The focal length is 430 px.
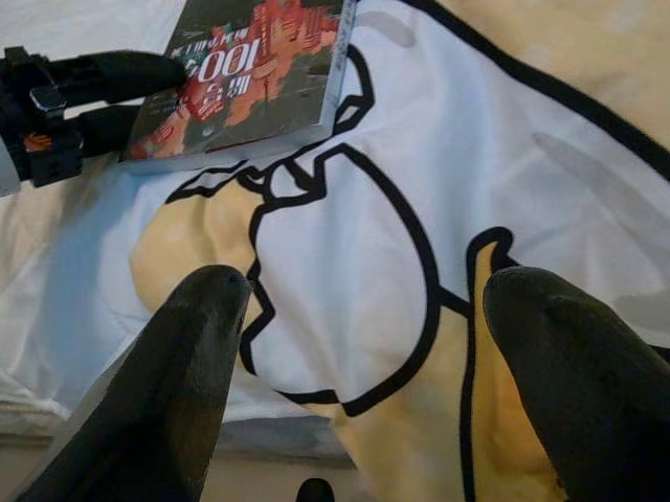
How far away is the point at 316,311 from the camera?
188 mm

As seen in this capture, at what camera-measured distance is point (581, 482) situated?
0.071m

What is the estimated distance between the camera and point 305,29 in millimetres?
232

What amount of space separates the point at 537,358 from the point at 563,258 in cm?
8.7

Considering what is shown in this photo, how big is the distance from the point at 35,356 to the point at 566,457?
0.329 metres

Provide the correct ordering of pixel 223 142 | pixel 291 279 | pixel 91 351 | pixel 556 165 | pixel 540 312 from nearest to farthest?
pixel 540 312 < pixel 556 165 < pixel 291 279 < pixel 223 142 < pixel 91 351

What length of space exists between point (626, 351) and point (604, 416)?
0.010 metres

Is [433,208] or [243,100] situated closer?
[433,208]

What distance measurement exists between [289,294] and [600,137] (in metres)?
0.135

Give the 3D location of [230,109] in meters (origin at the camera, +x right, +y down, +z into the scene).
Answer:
(-0.058, -0.077, 0.237)

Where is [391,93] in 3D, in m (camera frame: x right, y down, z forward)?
(0.025, -0.070, 0.192)

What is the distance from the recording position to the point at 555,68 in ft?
0.515

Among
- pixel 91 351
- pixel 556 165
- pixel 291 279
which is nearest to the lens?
pixel 556 165

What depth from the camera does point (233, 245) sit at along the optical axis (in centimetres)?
20.7

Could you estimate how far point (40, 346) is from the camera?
0.288 metres

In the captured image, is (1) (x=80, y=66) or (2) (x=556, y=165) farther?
(1) (x=80, y=66)

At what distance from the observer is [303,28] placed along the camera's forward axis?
23.3 cm

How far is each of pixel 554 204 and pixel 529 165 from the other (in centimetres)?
1.7

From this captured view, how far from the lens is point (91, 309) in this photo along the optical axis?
26.7cm

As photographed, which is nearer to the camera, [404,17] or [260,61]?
[404,17]

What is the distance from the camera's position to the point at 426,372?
0.552 ft

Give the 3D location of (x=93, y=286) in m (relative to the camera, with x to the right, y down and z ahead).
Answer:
(-0.151, 0.024, 0.268)

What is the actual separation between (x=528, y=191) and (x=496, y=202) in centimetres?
1.2
